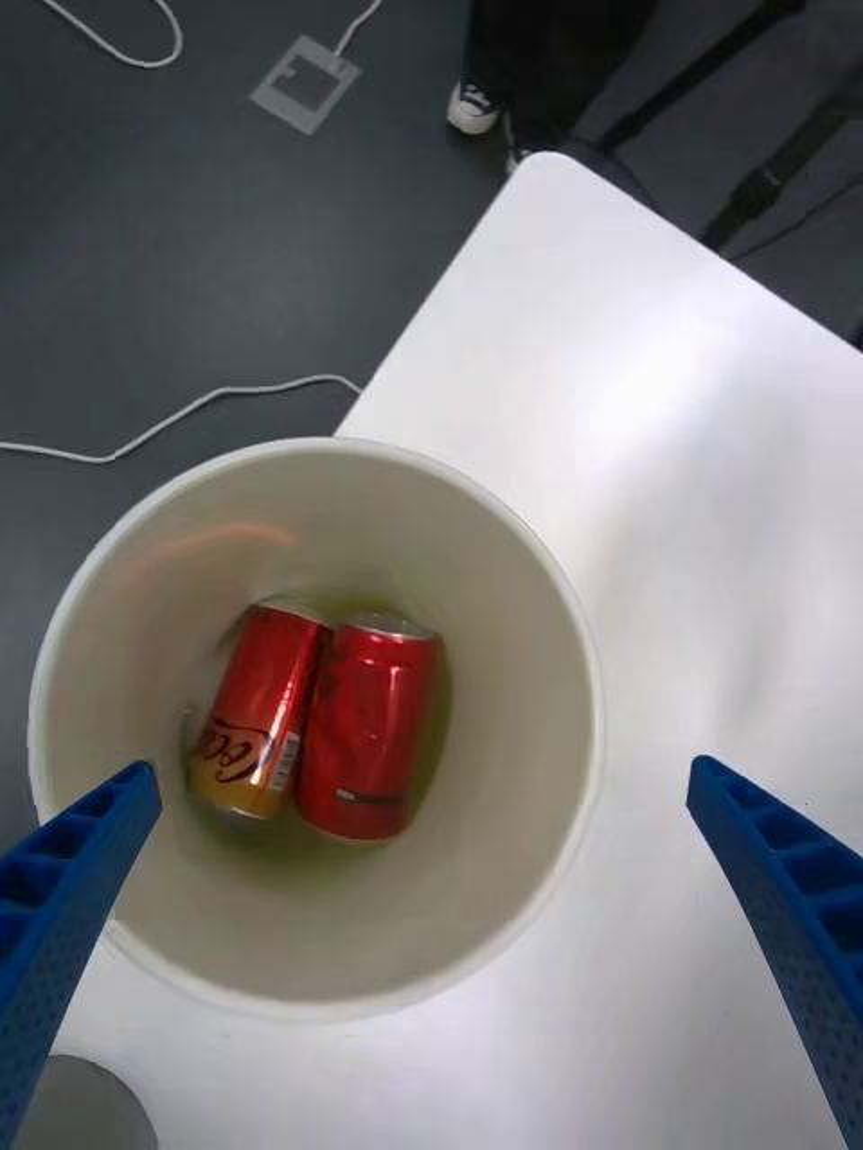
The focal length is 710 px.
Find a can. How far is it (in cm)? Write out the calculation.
Pixel: (369, 708)
Edge pixels: (309, 716), (420, 738)
Size in the image = √((420 − 309)² + (738 − 716)²) = 113 px
Physical size ≈ 6.4 cm
Depth = focal length × physical size ÷ size in the image = 710 × 6.4 ÷ 113 = 40.2 cm
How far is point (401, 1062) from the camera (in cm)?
44.4
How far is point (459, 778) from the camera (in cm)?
39.4
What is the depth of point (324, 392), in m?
1.396
